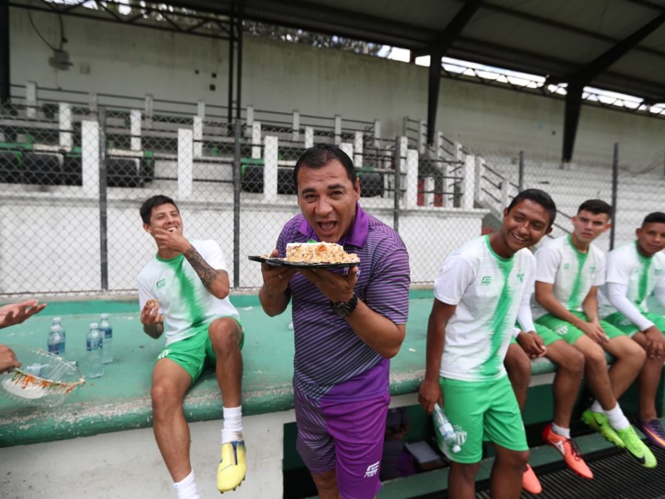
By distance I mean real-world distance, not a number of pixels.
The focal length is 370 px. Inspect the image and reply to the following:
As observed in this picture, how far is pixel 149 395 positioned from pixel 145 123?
34.1ft

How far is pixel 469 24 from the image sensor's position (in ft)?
38.1

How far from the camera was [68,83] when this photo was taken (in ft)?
36.0

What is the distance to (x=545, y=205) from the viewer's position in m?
1.89

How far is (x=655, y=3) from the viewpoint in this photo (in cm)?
1065

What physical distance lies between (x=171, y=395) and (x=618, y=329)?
3251 millimetres

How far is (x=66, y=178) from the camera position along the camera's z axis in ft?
22.9

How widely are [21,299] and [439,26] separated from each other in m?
12.7

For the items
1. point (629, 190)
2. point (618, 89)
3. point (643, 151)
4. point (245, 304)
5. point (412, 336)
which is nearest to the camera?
point (412, 336)

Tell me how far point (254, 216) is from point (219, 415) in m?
5.58

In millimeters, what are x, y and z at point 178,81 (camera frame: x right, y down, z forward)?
(-5086, -5523, 12059)

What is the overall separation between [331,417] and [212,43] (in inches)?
544

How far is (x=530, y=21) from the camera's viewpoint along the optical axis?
11.4 metres

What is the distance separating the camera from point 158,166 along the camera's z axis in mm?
8727

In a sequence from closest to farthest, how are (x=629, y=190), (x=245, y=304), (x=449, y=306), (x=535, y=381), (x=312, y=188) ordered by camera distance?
(x=312, y=188), (x=449, y=306), (x=535, y=381), (x=245, y=304), (x=629, y=190)

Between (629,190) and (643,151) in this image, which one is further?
(643,151)

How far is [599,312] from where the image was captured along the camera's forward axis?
3118 millimetres

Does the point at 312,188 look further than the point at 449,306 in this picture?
No

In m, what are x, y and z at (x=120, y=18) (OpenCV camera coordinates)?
(-6.50, -7.09, 11.22)

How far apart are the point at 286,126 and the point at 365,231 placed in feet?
41.0

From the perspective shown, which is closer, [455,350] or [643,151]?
[455,350]

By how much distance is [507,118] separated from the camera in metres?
15.9

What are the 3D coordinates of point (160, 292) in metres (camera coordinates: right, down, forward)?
(-0.99, 0.25, 2.10)
